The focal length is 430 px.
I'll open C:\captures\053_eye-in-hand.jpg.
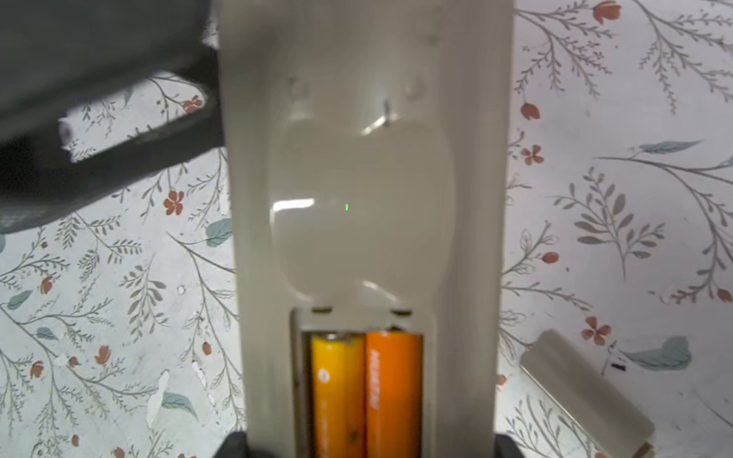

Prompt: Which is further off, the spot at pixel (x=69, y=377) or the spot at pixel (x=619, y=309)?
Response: the spot at pixel (x=69, y=377)

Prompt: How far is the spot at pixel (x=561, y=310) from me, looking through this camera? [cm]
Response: 21.5 centimeters

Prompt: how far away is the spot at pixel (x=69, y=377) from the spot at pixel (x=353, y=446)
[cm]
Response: 30.3 centimeters

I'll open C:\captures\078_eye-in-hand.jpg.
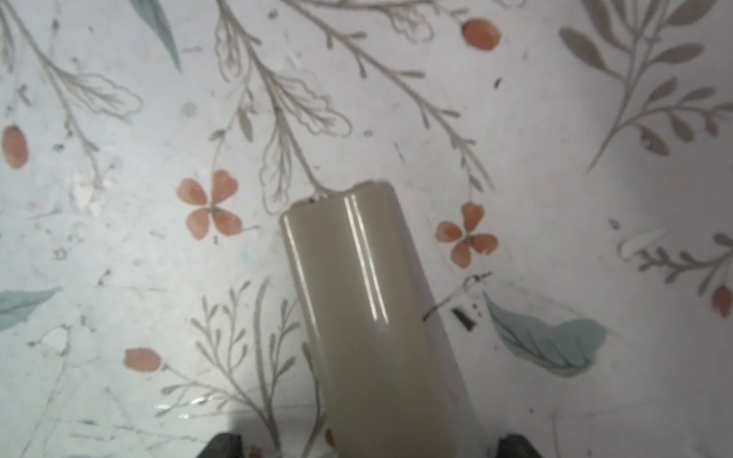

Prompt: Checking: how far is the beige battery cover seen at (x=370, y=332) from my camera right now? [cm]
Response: 8.8 centimeters

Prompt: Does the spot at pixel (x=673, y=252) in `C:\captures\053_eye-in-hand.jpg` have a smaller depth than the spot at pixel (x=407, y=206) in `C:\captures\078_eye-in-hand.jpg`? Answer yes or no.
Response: no

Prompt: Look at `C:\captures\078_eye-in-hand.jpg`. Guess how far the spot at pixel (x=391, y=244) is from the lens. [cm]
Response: 8.9 centimeters

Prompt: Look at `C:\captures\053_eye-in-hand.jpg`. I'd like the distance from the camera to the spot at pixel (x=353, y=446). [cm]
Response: 7.3 centimeters

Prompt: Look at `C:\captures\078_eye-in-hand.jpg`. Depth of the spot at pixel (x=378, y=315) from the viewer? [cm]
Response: 8.8 centimeters

